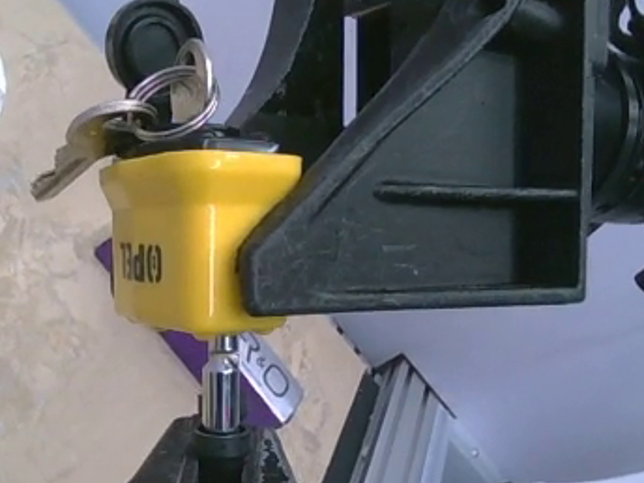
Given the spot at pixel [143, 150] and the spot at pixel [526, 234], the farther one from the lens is the spot at pixel [526, 234].
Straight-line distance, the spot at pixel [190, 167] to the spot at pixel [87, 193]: forty-six centimetres.
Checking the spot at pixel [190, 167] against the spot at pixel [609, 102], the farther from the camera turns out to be the spot at pixel [609, 102].
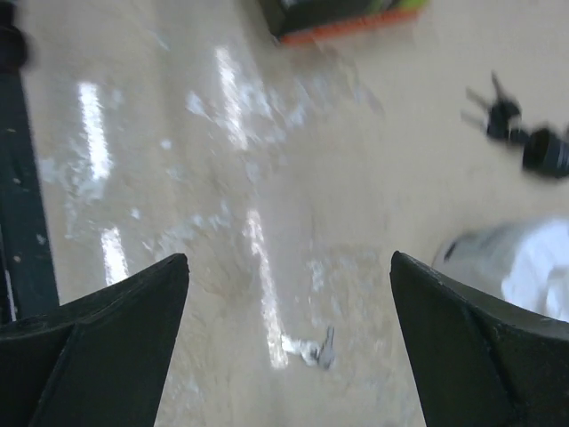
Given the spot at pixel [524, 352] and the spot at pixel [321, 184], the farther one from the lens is the spot at pixel [321, 184].
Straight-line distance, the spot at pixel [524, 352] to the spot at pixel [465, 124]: forty centimetres.
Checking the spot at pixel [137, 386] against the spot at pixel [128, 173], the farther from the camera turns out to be the spot at pixel [128, 173].
